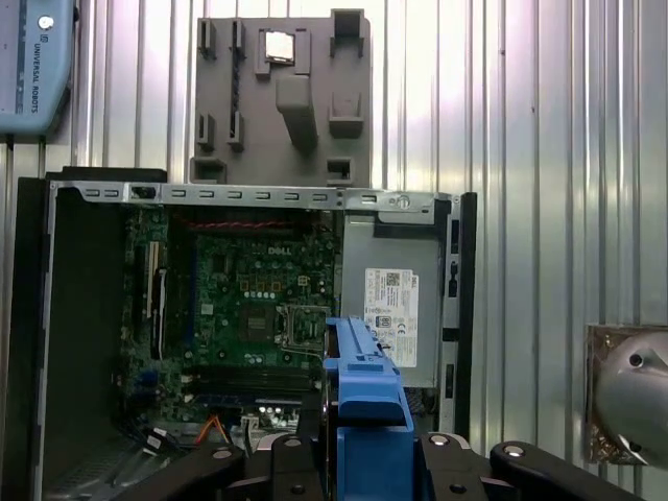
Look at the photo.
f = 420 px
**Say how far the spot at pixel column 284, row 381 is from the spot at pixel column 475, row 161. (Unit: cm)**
34.1 cm.

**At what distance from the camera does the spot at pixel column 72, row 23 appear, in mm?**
481 mm.

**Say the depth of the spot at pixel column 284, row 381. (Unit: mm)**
467 mm.

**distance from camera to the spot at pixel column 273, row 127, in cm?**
48.8 cm.

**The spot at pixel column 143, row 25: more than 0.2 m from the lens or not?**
Yes.

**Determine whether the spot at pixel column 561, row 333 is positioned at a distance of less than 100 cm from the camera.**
Yes.

